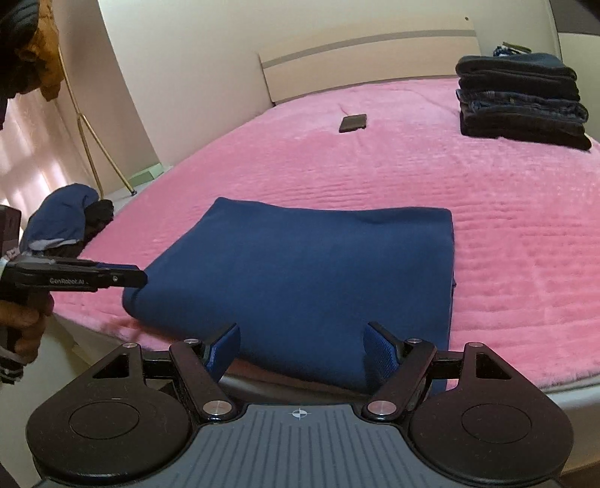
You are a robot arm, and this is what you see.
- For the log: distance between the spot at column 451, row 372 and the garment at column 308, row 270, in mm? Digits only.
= 168
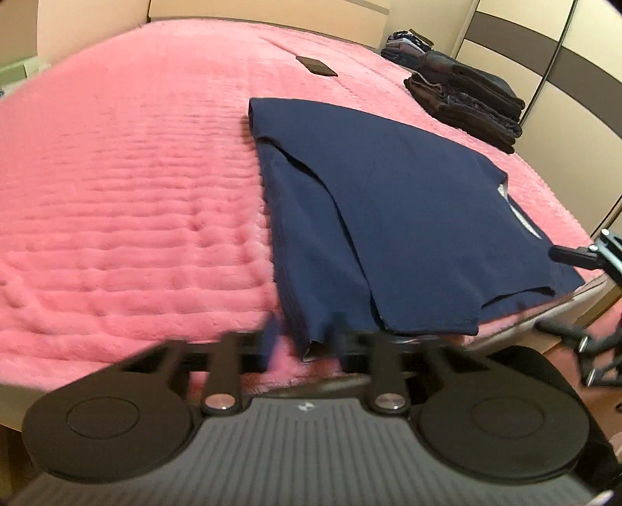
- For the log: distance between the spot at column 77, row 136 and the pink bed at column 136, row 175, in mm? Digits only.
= 148
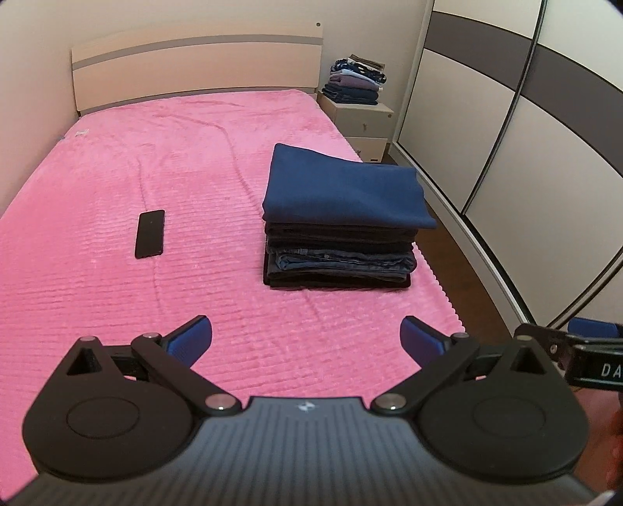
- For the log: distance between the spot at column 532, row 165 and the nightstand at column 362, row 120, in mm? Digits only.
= 1125
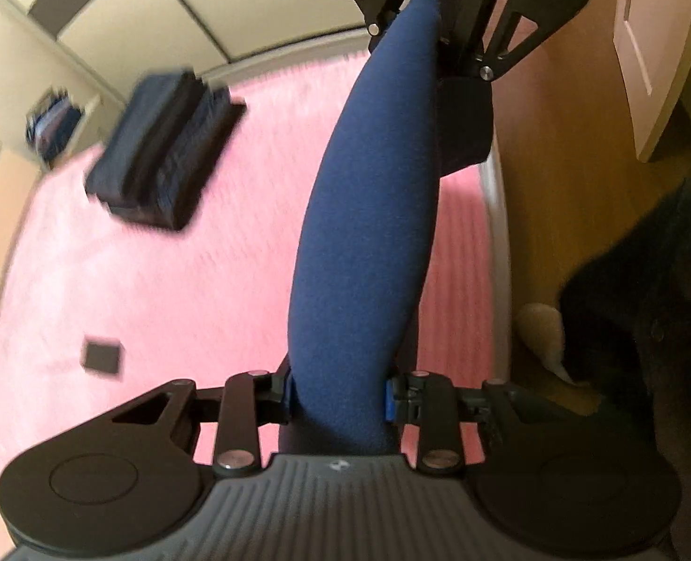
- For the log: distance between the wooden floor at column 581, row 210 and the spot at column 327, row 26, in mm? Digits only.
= 1397
